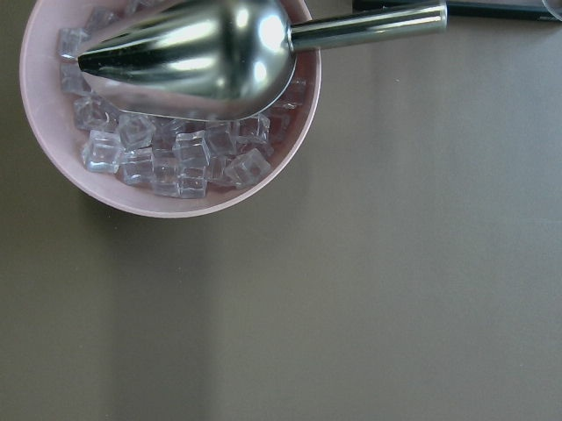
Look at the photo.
1. Judge whether the spot at 414,189 lies more than 10cm away from the camera. Write 1 for yes and 0 for no.
1
2. For the log: distance between the spot at 412,338 and the spot at 345,53?
26.5cm.
3. Order the spot at 281,130 and the spot at 357,289 by distance to the camera: which is closest?
The spot at 281,130.
4. Distance of the spot at 345,53 from the lens?
37.0cm.
